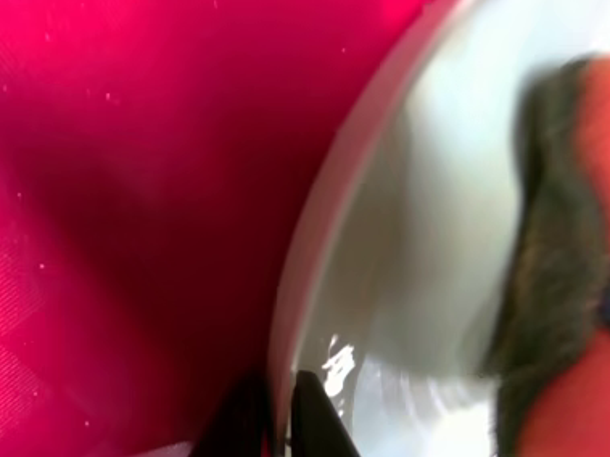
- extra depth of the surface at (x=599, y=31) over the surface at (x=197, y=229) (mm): 35
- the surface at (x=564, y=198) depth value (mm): 109
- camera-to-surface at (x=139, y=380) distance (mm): 85
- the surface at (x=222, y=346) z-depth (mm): 93
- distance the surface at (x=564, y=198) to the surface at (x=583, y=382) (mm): 37
